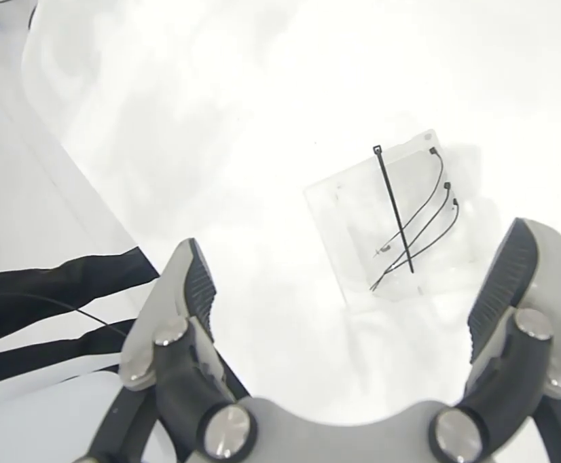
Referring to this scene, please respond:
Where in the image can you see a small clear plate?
(346, 203)

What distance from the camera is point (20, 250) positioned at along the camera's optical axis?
2.108 meters

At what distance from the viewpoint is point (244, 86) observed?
0.266 metres

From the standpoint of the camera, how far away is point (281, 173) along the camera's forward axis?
259mm

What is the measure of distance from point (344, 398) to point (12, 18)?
2.314 metres

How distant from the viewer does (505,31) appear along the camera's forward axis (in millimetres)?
152

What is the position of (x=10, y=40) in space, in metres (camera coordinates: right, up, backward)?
(-1.298, 0.956, -1.788)

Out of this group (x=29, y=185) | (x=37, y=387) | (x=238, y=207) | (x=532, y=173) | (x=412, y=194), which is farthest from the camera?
(x=29, y=185)

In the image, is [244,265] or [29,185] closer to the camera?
[244,265]

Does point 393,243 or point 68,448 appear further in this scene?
point 68,448

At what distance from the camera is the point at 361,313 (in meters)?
0.238

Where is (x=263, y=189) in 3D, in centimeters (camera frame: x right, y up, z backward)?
(-1.1, 3.7, -27.2)

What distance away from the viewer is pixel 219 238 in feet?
1.018

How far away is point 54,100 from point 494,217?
48.2cm

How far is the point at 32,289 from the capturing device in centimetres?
100.0

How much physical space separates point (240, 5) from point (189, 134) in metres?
0.120

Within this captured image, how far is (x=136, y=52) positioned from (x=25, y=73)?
19.0cm

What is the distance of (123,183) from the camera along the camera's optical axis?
373mm
